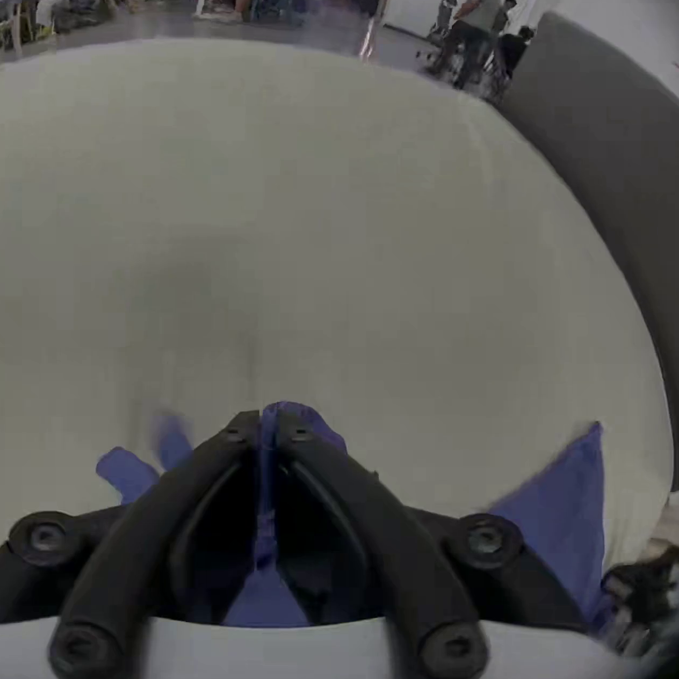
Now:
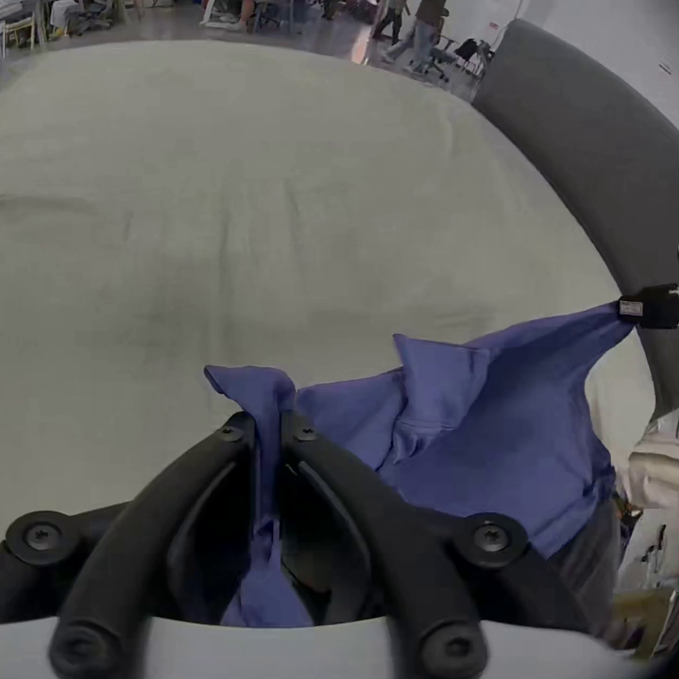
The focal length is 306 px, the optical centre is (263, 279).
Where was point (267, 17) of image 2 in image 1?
[265, 7]
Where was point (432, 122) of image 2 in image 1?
[461, 144]
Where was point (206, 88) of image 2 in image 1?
[150, 113]
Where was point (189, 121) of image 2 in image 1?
[108, 181]
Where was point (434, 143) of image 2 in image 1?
[469, 182]
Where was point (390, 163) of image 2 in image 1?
[414, 235]
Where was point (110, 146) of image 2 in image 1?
out of view
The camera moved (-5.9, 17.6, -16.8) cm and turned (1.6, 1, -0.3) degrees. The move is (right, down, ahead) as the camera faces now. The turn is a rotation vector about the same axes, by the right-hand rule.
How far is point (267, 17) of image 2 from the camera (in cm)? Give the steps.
Match in image 1: (265, 7)
Lens distortion: too large to triangulate
Estimated depth ≈ 324.6 cm
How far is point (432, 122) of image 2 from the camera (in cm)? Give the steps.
Match in image 1: (461, 144)
Lens distortion: too large to triangulate
Estimated depth ≈ 72.5 cm
